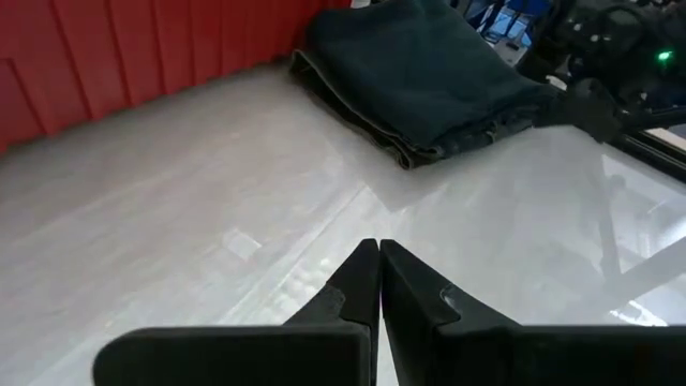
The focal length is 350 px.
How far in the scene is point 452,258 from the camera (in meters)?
0.30

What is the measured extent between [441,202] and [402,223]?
2.24 inches

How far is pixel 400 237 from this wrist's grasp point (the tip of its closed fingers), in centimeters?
19.4

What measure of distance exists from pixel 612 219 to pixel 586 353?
0.46 m

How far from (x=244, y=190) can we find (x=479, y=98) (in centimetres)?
30.1

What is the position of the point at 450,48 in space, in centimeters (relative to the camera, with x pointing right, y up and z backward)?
(13.9, 19.5, -45.7)

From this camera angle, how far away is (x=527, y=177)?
40.9cm

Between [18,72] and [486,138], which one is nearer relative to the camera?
[18,72]

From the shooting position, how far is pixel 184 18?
27.7cm

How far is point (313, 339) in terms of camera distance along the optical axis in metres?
0.04

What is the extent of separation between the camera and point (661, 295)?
327mm

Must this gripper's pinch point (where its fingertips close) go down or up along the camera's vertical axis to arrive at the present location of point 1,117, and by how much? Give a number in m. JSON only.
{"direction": "up", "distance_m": 0.067}

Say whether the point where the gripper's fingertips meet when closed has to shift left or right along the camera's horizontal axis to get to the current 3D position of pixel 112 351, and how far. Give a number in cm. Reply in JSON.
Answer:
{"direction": "left", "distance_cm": 3.5}

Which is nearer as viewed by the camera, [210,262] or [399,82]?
[210,262]

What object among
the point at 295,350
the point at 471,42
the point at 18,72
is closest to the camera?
the point at 295,350

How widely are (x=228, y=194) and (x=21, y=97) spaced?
140 mm

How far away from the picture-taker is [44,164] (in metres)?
0.26

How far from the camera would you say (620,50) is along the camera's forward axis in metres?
0.32

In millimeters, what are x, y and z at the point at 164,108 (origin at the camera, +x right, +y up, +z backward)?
(-177, 85, -336)

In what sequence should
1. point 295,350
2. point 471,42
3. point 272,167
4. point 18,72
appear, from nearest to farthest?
1. point 295,350
2. point 18,72
3. point 272,167
4. point 471,42

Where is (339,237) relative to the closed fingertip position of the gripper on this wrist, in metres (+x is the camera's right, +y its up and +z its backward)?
(-0.016, -0.014, -0.174)

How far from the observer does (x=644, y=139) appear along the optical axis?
20.77 inches

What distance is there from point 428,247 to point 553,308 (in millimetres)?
114

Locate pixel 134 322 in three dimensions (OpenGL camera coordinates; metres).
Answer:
(-0.126, -0.075, -0.205)

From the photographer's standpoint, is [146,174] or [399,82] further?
[399,82]

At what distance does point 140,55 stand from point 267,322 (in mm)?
221

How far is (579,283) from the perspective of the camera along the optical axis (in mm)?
312
